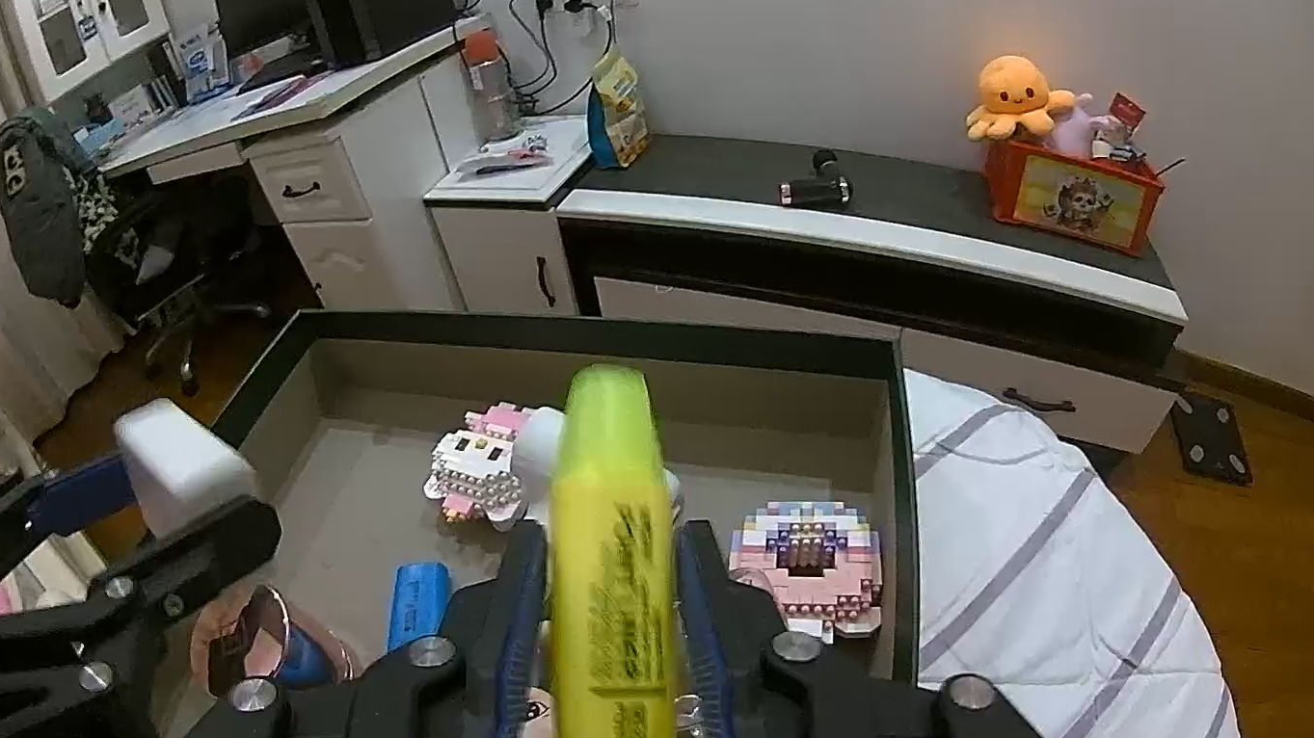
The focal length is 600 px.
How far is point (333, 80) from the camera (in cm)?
93.8
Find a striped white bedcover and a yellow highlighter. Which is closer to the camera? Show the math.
Striped white bedcover: at (1044, 589), depth ≈ 16.9 cm
Yellow highlighter: at (610, 514), depth ≈ 10.9 cm
Comparison: 10.9 < 16.9
Answer: yellow highlighter
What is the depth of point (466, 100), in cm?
116.8
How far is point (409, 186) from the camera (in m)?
1.09
